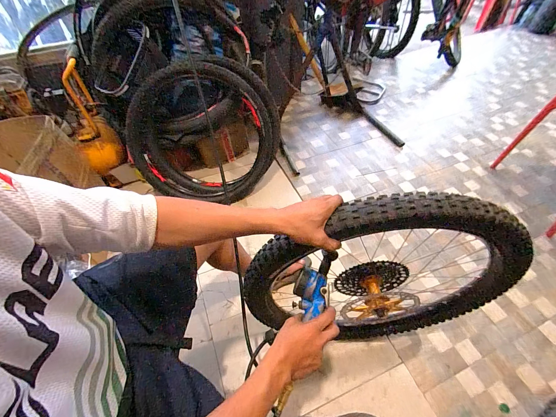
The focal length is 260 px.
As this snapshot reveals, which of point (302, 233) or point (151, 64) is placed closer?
point (302, 233)

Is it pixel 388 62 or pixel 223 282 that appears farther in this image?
pixel 388 62

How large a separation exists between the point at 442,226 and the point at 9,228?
59.5 centimetres

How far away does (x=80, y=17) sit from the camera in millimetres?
1226

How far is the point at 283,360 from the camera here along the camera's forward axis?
1.456 feet

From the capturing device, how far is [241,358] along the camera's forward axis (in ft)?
2.961

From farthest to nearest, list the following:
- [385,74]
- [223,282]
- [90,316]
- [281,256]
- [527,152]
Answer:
[385,74]
[527,152]
[223,282]
[281,256]
[90,316]

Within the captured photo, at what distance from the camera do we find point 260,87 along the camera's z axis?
1317 millimetres

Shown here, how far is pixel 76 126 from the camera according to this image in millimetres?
1190

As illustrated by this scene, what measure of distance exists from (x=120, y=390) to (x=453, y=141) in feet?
6.506

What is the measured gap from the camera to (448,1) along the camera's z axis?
4.425ft

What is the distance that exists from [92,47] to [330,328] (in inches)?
62.19

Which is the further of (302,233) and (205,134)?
(205,134)

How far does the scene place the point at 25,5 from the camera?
1.472 metres

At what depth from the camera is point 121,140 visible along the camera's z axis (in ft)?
4.206

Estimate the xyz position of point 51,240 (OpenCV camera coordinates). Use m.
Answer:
(-0.242, 0.034, 0.274)

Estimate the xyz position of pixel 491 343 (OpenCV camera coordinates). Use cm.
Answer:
(76.4, 48.3, 91.6)

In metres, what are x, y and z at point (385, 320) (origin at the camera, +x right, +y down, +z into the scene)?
(0.373, 0.387, 0.885)

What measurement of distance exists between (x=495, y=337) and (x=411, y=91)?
71.61 inches

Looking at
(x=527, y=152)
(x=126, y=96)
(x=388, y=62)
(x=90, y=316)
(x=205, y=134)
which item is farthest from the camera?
(x=388, y=62)

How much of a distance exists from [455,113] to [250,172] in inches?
61.97

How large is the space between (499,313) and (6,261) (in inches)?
54.47

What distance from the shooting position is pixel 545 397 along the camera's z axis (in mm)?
811
